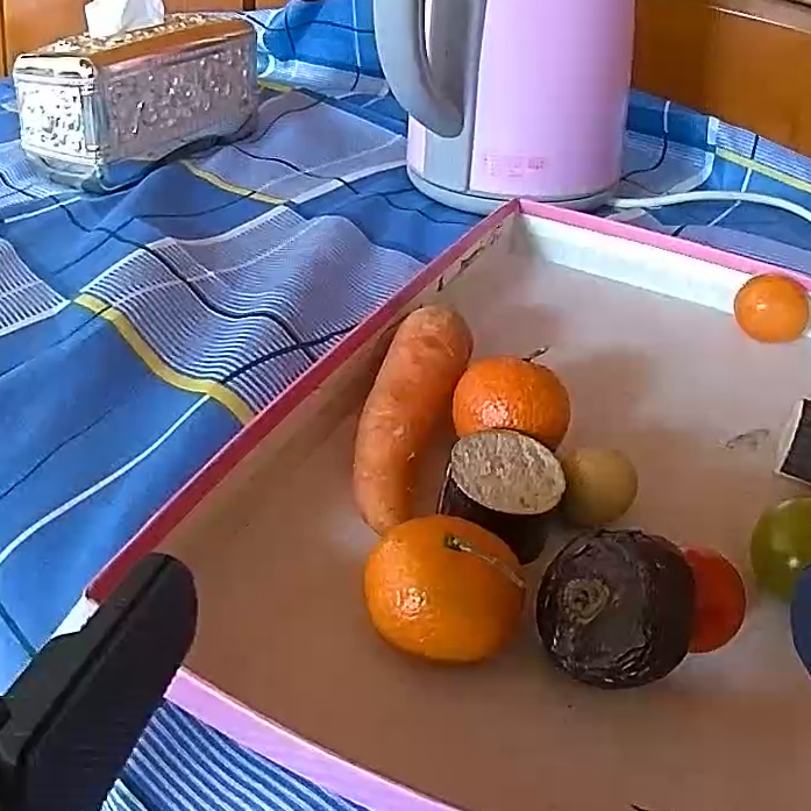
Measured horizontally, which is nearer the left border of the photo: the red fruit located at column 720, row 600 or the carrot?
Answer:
the carrot
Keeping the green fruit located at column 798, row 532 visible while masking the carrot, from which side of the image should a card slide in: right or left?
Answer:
left
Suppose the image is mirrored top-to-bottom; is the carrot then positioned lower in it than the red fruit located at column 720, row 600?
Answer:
yes
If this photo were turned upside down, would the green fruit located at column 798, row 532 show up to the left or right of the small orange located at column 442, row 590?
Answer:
left
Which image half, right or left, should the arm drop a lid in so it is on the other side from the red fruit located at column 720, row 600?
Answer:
left
